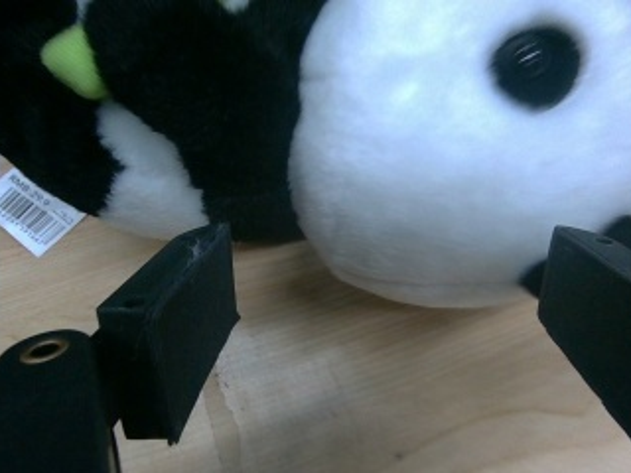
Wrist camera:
### I'm trying to figure out if the surface at (192, 351) or the surface at (261, 355) is closer to the camera. Which? Tell me briefly.
The surface at (192, 351), by the look of it.

### The surface at (261, 355) to the surface at (342, 332), how far, in mm? Tell me briefly.
~32 mm

### Distance from camera to the surface at (342, 332) minus distance to the surface at (584, 205): what is it, in mm? Tell me briefly.
Close to 59 mm.

### Distance of the barcode tag seen at (26, 209) from the lens, in mm? Tell me briefly.
Maybe 219 mm.

### Please tell me the depth of the surface at (462, 422) as seen from the camera. [mm] Tell me briefly.
146 mm from the camera.

### Estimate the distance between the camera and the surface at (578, 154). [mm] Tell me briefly.
Looks like 104 mm.

